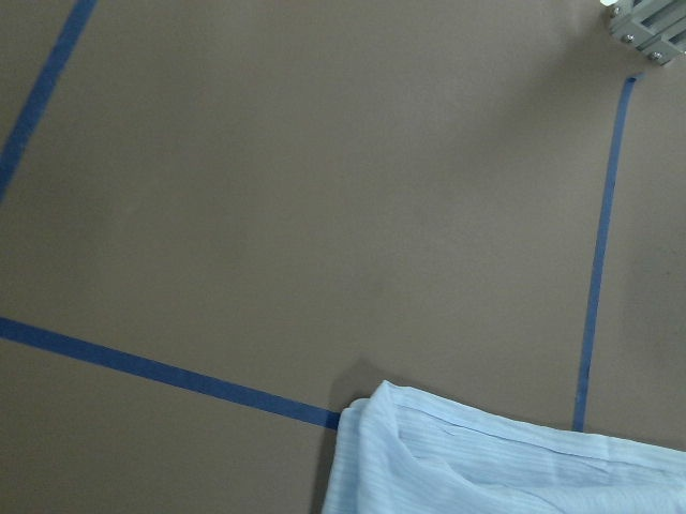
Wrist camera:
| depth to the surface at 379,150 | 34.6 centimetres |
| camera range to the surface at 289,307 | 30.6 centimetres |
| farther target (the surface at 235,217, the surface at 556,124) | the surface at 556,124 |
